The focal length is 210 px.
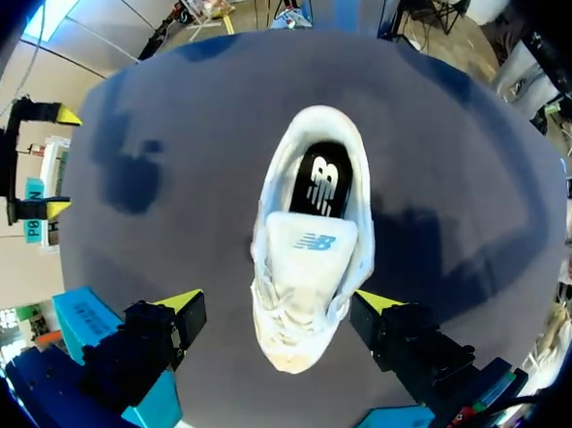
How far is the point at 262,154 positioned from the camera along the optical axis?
0.846ft

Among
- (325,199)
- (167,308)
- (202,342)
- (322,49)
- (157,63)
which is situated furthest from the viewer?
(157,63)

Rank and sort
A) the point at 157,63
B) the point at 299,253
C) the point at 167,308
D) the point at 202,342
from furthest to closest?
the point at 157,63 > the point at 202,342 > the point at 299,253 > the point at 167,308

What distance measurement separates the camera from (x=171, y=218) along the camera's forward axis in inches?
11.12

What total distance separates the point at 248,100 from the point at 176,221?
21.0 centimetres

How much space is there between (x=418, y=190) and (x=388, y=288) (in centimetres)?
13.1

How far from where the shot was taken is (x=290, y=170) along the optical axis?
178 mm

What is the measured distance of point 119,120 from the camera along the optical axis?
0.32 metres

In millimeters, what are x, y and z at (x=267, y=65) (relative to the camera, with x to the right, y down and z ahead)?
(-27, -234, 258)

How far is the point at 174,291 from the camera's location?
282 millimetres

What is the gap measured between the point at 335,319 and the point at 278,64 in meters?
0.34

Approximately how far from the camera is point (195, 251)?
27.4 centimetres

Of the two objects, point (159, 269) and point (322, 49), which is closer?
point (322, 49)

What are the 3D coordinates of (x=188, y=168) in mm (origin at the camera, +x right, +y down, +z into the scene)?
(-146, -69, 278)

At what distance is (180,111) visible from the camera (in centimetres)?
28.4

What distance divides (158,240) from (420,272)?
0.40 metres

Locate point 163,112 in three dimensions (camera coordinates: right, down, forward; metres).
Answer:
(-0.223, -0.188, 0.292)

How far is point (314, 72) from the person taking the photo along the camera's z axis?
246mm

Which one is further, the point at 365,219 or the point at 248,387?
the point at 248,387

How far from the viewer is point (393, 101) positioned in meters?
0.23

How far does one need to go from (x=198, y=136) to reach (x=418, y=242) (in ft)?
1.13

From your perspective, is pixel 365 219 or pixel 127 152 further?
pixel 127 152

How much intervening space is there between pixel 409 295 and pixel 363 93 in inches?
11.08
